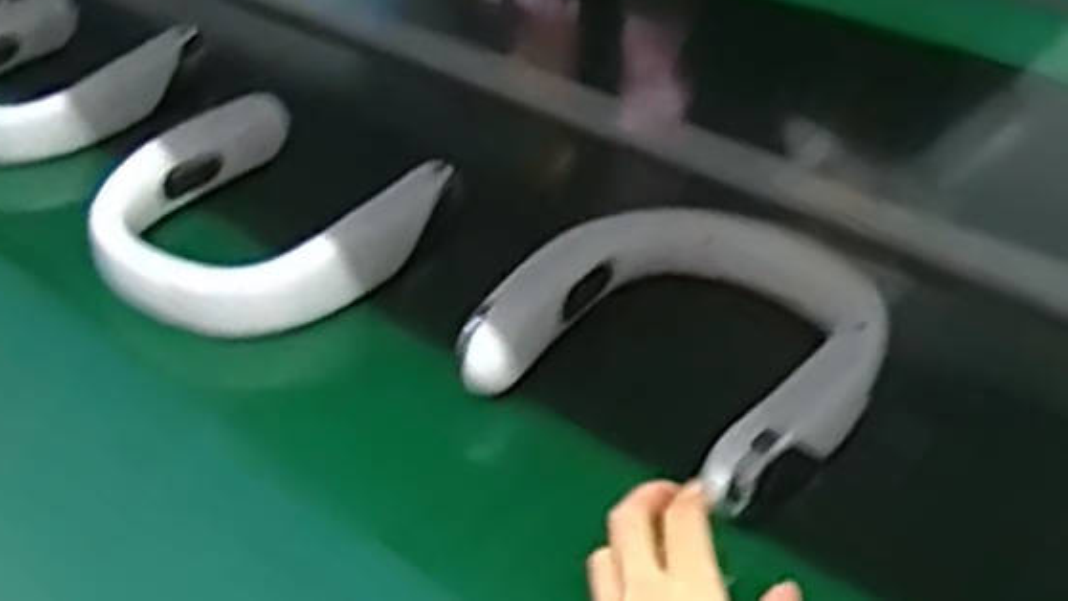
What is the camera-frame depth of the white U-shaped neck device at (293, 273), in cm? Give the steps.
Edge pixels: (88, 207), (436, 204)
Real size across the line of sight ≈ 22.6 cm
Apparent size = √((436 - 88)² + (207 - 204)²) = 348 px
Focal length ≈ 1260 px
Depth = focal length × real size / apparent size = 1260 × 22.6 / 348 = 81.8 cm
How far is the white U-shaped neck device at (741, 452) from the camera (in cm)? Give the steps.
Edge pixels: (520, 262), (855, 426)
Real size across the line of sight ≈ 20.6 cm
Apparent size = √((855 - 520)² + (426 - 262)²) = 373 px
Depth = focal length × real size / apparent size = 1260 × 20.6 / 373 = 69.6 cm
